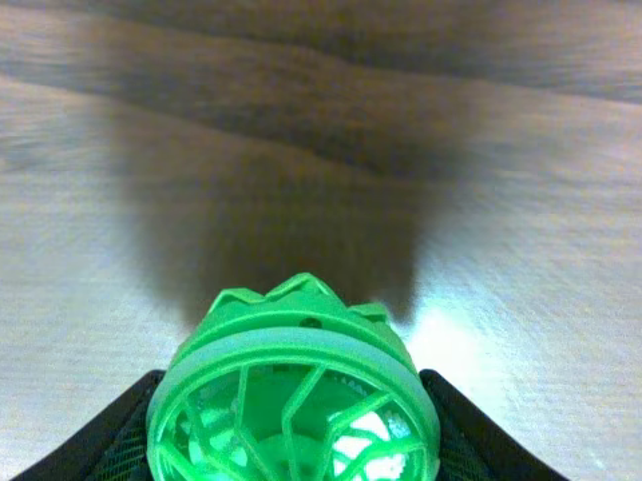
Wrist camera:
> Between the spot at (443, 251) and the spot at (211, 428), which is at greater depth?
The spot at (443, 251)
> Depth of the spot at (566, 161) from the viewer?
8.9 centimetres
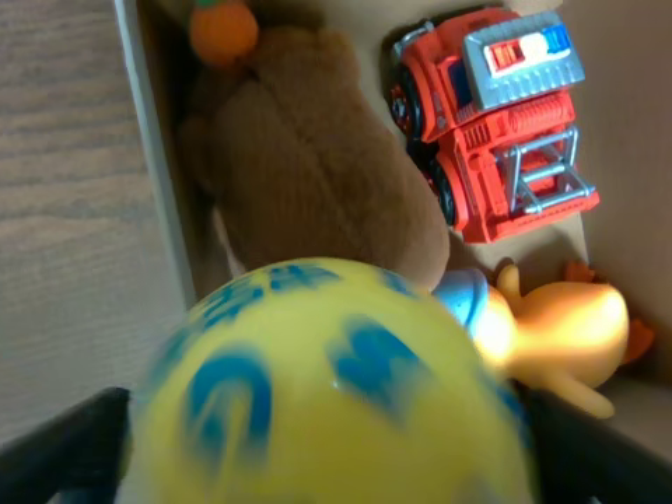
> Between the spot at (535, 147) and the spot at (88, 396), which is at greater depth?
The spot at (88, 396)
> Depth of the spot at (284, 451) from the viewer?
6.8 centimetres
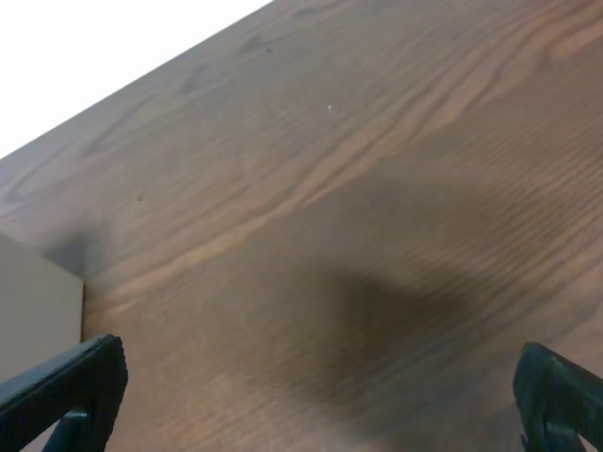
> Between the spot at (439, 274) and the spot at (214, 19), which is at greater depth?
The spot at (214, 19)
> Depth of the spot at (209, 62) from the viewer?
49.8 centimetres
